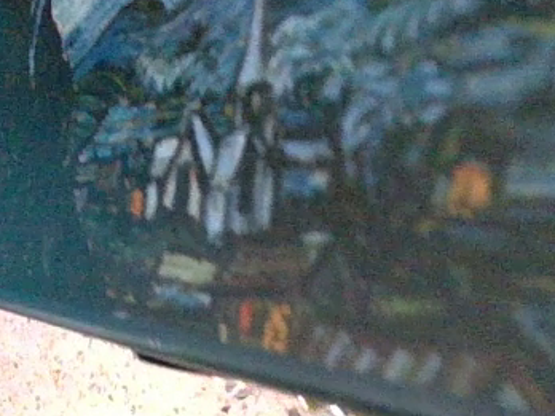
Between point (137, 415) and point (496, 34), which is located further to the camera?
point (137, 415)

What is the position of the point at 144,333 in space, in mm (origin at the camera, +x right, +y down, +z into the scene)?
(-13, 13, 61)

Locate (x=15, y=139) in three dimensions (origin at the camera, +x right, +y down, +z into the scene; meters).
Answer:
(-0.041, -0.011, 0.093)

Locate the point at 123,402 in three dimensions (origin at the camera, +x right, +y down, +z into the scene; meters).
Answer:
(-0.048, 0.061, 0.189)

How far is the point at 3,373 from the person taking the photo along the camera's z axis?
0.841 feet

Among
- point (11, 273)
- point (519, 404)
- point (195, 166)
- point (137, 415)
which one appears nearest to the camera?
point (519, 404)

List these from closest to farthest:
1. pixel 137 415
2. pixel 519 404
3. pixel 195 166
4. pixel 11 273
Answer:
pixel 519 404 < pixel 195 166 < pixel 11 273 < pixel 137 415

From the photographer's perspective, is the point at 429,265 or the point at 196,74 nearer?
the point at 429,265

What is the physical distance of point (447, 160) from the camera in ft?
0.14

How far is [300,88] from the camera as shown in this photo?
0.05 meters

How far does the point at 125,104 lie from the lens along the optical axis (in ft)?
0.23

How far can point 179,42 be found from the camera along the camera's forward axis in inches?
2.60

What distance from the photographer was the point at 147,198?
65mm

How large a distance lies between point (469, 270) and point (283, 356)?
0.63 inches

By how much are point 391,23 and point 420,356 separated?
2.4 cm

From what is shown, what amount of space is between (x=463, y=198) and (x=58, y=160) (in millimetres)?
59

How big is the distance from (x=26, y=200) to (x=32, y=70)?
2.1cm

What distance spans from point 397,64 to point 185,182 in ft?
0.08

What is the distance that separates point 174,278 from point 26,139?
45 millimetres

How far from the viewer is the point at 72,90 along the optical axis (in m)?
0.08

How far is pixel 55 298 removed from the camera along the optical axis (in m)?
0.07

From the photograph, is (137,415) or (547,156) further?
(137,415)

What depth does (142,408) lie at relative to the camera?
0.18 metres
